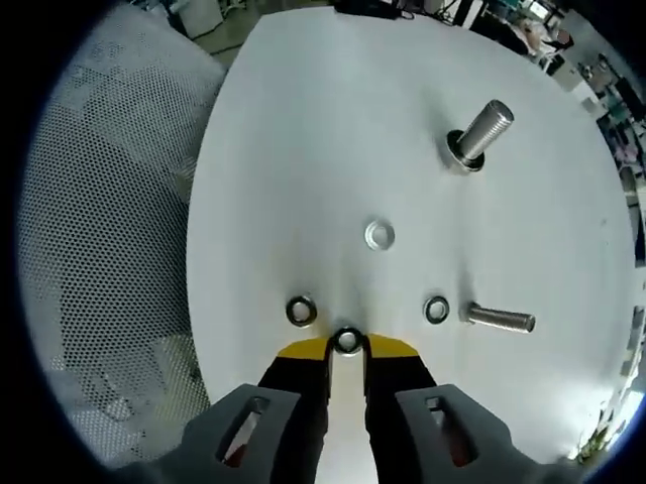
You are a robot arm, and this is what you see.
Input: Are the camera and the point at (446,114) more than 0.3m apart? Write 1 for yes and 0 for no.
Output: 0
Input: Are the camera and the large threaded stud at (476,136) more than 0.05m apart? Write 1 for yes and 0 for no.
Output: 1
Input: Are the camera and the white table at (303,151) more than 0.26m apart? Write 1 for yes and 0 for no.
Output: 0
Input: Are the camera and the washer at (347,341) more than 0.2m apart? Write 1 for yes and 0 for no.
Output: 0
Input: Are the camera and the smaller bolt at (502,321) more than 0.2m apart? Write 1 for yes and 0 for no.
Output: 0
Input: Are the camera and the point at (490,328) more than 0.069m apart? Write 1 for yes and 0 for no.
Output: 1
